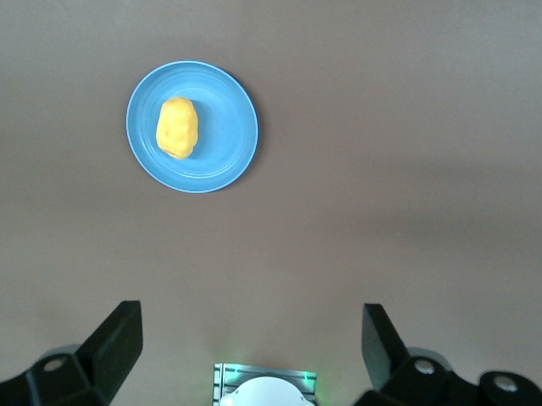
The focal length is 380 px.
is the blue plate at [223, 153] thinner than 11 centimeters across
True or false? false
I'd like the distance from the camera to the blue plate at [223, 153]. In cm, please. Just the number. 58.5
